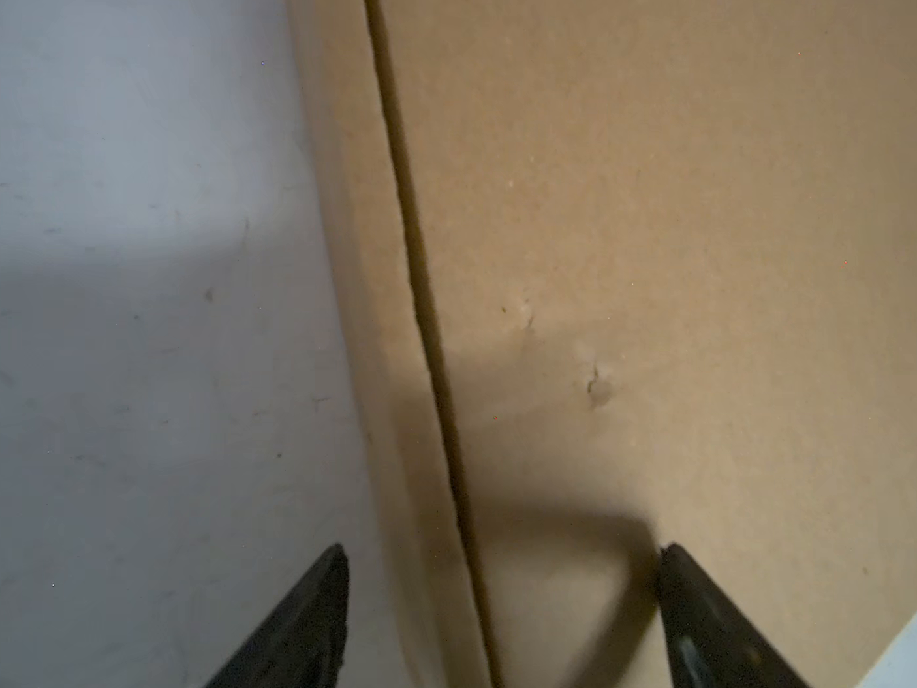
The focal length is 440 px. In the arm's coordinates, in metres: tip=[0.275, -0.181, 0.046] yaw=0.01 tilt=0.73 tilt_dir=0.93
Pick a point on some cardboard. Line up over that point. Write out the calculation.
Cardboard: at (643, 142)
Where the gripper would land: (500, 564)
Offset right in the picture ≈ 0.028 m
Offset up in the picture ≈ 0.088 m
Picture right, in the arm's axes = (cos(yaw), sin(yaw)) = (cos(0.01), sin(0.01)) = (1.000, 0.010)
Picture up, in the arm's axes = (-sin(yaw), cos(yaw)) = (-0.010, 1.000)
Move = offset right × picture right + offset up × picture up = 0.028 × (1.000, 0.010) + 0.088 × (-0.010, 1.000) = (0.027, 0.088) m
Target = tip + move = (0.275, -0.181) + (0.027, 0.088) = (0.302, -0.093) m
Length of the move = √(0.027² + 0.088²) = 0.092 m
Lined up to begin with (within 0.02 m)? 0.092 ≥ 0.02, so no
